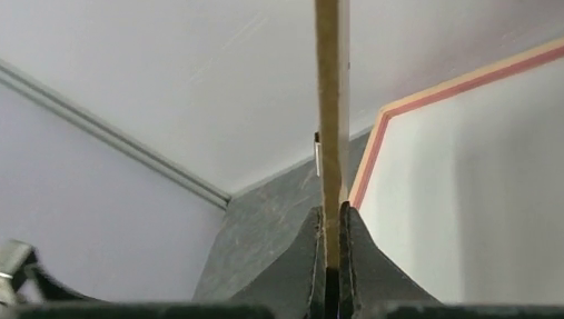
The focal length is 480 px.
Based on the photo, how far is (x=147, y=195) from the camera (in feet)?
3.37

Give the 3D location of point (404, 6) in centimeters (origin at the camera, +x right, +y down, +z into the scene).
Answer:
(15.1, -18.9, 57.9)

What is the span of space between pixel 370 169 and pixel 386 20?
19.9cm

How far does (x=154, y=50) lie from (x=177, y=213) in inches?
15.29

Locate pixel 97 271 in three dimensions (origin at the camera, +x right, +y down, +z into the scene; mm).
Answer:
(-337, 208, 930)

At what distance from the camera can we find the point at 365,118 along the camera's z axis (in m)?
0.76

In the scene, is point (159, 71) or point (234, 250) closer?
point (159, 71)

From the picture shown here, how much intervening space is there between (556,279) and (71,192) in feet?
2.77

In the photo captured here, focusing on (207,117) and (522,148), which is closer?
(522,148)

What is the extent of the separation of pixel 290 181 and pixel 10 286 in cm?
49.3

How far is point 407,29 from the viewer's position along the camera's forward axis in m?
0.60

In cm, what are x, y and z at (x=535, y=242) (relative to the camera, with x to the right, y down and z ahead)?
(22.2, 7.3, 39.6)

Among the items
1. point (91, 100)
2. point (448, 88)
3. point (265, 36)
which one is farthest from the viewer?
point (91, 100)

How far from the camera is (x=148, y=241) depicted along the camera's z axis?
999 mm

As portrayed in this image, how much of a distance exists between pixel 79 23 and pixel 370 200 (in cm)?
54.3

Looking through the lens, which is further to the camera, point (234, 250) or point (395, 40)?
point (234, 250)

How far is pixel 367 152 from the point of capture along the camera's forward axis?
674mm

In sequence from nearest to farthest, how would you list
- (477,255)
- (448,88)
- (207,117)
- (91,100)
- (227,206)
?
(477,255) → (448,88) → (207,117) → (91,100) → (227,206)

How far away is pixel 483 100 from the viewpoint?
21.81 inches

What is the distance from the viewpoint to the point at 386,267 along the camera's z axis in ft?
0.30

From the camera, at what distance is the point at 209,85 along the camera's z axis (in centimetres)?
82.1

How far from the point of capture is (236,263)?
86.1 cm

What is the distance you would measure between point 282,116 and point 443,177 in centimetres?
35.8
